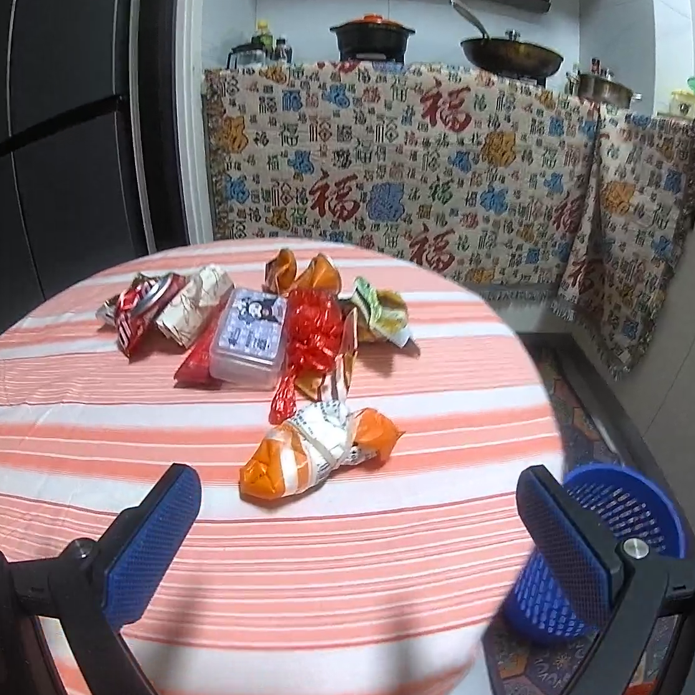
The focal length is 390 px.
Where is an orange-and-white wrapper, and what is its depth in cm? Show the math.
Location: (324, 437)
Opposite edges: (240, 472), (387, 418)
Size in the image = sqrt((387 - 240)**2 + (472 - 418)**2) = 157 px
Actual size ~ 10.8 cm
Distance from the camera = focal length * actual size / size in the image = 390 * 10.8 / 157 = 26.8 cm
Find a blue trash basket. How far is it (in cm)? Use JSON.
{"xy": [618, 493], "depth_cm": 50.1}
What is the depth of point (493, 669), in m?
0.436
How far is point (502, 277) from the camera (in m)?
0.989
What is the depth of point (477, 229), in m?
0.910
